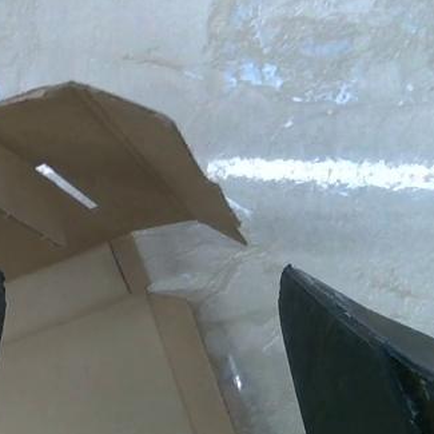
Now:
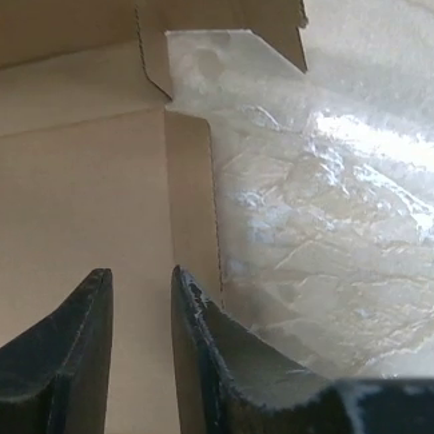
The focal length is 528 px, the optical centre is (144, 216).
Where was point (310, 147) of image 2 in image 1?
hidden
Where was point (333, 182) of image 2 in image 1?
hidden
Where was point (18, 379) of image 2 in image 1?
on the gripper
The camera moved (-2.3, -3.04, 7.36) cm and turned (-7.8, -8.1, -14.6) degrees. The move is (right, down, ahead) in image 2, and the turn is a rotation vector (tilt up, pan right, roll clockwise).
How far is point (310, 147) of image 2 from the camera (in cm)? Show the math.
Match in image 1: hidden, so can't triangulate
Depth: about 19.1 cm
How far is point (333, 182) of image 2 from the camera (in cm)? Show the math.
Match in image 1: hidden, so can't triangulate
Depth: about 18.8 cm
